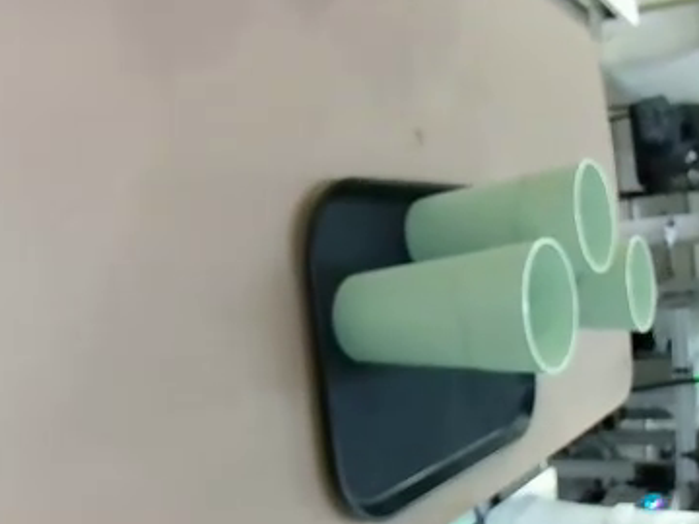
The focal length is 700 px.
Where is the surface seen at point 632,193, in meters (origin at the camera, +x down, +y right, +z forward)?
(-0.367, 1.404, 3.354)

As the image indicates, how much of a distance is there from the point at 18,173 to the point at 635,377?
2359mm

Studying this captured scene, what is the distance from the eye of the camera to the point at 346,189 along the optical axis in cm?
53.3

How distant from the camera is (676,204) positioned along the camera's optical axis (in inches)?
132.09

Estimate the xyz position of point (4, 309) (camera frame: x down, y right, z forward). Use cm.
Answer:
(2.0, -17.2, 32.6)

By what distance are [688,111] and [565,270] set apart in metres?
3.261

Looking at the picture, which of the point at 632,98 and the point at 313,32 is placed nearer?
the point at 313,32

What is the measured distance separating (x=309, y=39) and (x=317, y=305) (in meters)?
0.205

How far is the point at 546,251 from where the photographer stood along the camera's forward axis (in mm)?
465

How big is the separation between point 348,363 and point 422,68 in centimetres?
29.7

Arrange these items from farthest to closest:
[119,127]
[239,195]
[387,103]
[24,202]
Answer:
[387,103], [239,195], [119,127], [24,202]

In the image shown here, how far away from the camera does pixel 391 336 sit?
0.483 metres

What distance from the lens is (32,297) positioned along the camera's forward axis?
33.8 cm

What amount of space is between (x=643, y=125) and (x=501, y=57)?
8.326ft

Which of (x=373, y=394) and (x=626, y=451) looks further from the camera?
(x=626, y=451)

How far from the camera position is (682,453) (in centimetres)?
210.3

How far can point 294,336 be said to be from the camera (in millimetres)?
484

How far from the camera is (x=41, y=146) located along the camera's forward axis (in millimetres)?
350

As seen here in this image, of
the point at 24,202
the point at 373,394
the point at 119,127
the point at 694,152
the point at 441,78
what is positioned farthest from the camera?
the point at 694,152

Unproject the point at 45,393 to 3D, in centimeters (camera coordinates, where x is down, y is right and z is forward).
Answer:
(6.4, -15.7, 33.7)

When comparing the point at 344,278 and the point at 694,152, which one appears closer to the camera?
the point at 344,278

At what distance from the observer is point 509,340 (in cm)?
42.3

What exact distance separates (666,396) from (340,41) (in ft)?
6.610
